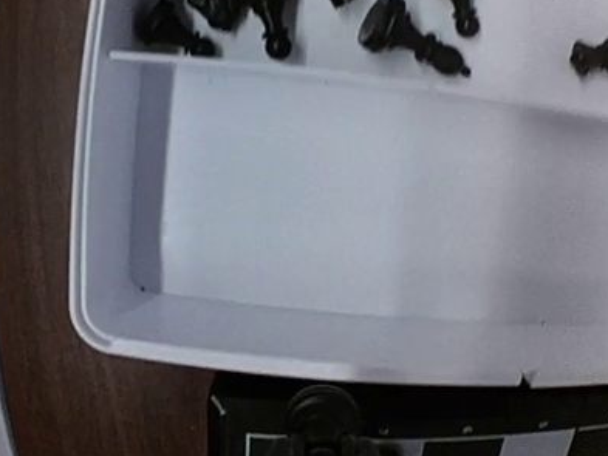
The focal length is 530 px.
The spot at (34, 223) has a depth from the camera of 6.9 in.
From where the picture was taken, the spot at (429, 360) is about 5.9 in away.
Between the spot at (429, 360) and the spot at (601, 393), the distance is 3.5 in.
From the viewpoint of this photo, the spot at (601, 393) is 7.0 in away.
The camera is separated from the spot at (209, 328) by 6.2 in.
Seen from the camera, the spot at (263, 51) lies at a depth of 6.3 in.
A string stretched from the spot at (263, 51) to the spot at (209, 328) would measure 3.5 in.
